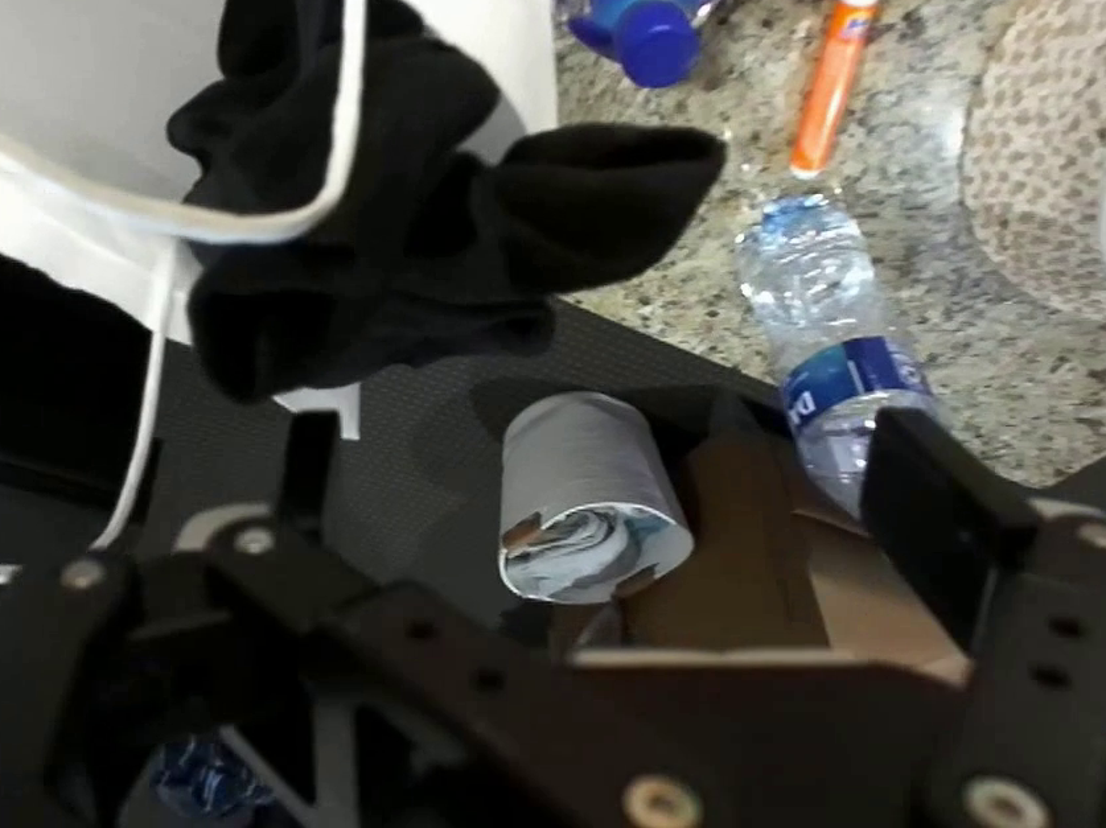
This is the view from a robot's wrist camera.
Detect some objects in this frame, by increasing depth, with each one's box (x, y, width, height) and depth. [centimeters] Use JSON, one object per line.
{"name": "clear plastic water bottle", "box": [735, 195, 205, 320], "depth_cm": 49.6}
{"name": "brown cardboard box", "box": [552, 424, 415, 257], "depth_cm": 189.8}

